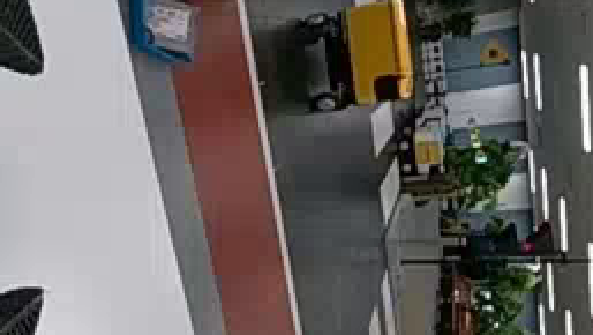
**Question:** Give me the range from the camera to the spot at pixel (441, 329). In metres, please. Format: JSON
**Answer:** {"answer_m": 10.72}

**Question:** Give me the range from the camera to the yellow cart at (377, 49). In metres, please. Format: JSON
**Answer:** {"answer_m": 3.73}

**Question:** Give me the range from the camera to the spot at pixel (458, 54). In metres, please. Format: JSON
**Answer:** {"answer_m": 13.90}

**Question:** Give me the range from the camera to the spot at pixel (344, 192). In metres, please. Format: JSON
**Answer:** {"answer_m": 4.84}

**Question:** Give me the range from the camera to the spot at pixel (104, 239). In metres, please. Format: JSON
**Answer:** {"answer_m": 0.38}

